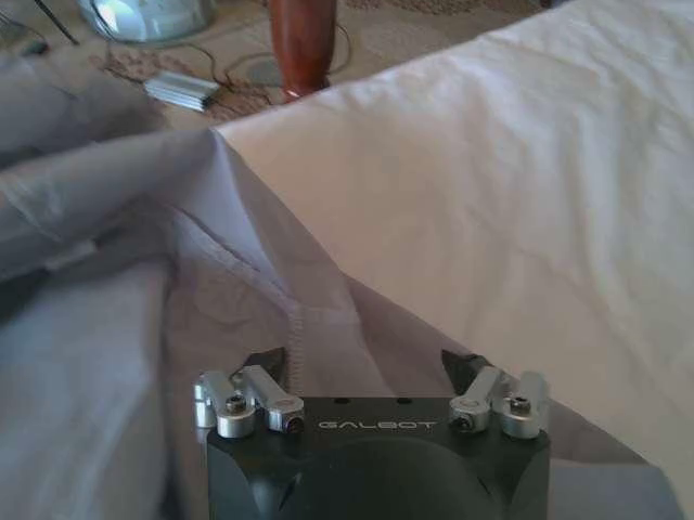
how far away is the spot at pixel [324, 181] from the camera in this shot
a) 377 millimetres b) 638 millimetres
a
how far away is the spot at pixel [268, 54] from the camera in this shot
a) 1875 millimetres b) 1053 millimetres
a
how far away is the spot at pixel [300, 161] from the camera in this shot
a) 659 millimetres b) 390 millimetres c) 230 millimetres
b
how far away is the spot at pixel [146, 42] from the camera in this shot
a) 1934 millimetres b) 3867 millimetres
a
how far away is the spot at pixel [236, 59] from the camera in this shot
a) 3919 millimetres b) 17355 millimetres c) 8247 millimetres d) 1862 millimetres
d
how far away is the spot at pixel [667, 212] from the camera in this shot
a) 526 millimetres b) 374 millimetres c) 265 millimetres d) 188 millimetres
b
